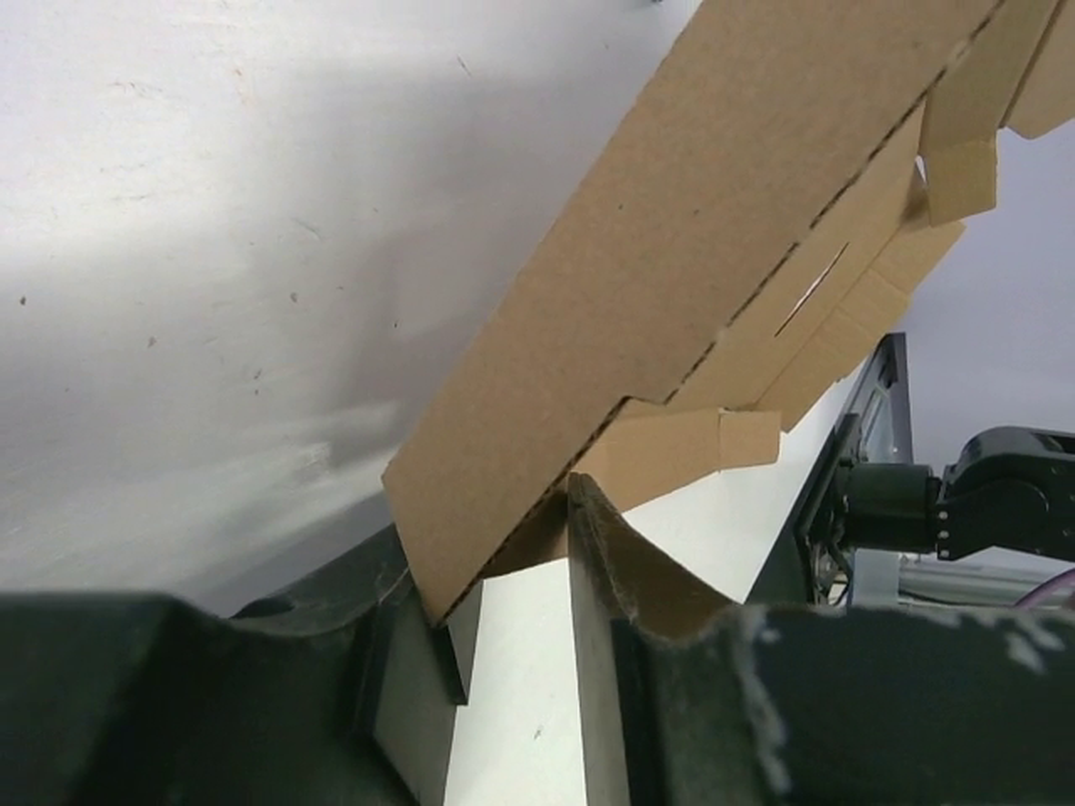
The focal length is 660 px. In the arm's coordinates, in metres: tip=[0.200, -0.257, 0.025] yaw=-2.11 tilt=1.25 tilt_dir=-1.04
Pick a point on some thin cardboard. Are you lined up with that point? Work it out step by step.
Thin cardboard: pixel (760, 118)
Going straight down, the gripper lands at: (448, 479)
Gap right in the image: about -0.051 m, after correcting for the viewing angle (in raw pixels, the point is right of the landing spot)
Gap up in the image: about 0.041 m
Image right, in the arm's axes = (cos(yaw), sin(yaw)) = (cos(-2.11), sin(-2.11)) = (-0.513, -0.858)
Image up, in the arm's axes = (-sin(yaw), cos(yaw)) = (0.858, -0.513)
Move = gap right * image right + gap up * image up = -0.051 * (-0.513, -0.858) + 0.041 * (0.858, -0.513) = (0.061, 0.023) m
Target = tip + move = (0.200, -0.257) + (0.061, 0.023) = (0.261, -0.234) m
Length of the move = sqrt(0.061^2 + 0.023^2) = 0.065 m
Lined up (within 0.02 m)? 0.065 >= 0.02, so no
